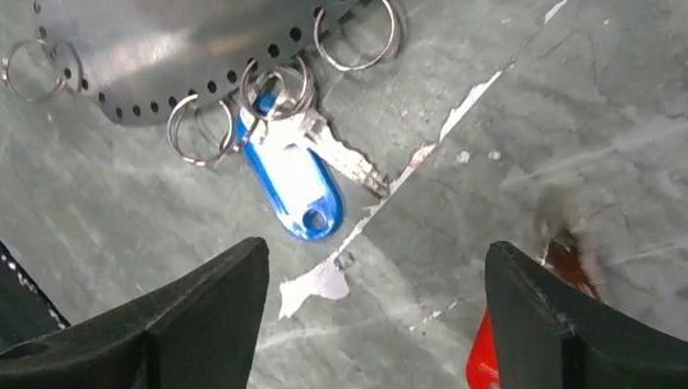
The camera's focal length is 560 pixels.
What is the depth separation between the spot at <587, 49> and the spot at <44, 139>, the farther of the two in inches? The front-to-back separation from the spot at <587, 49> back to the spot at <44, 139> is 4.4 inches.
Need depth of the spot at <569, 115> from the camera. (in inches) From where the picture was taken, the spot at <569, 115> is about 5.3 inches away.
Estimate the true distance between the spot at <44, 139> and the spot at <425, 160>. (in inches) The straight-line distance between the spot at <44, 139> and the spot at <425, 160> is 6.7 inches.
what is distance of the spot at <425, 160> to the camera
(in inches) From the look of it, the spot at <425, 160> is 6.2 inches from the camera.
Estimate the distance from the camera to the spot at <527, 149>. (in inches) The spot at <527, 149> is at a depth of 5.6 inches.
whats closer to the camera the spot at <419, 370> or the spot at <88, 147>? Of the two, the spot at <419, 370> and the spot at <88, 147>, the one nearest the camera is the spot at <419, 370>.
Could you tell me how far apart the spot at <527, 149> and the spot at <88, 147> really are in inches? The vector from the spot at <527, 149> to the spot at <88, 147> has a length of 6.7 inches.
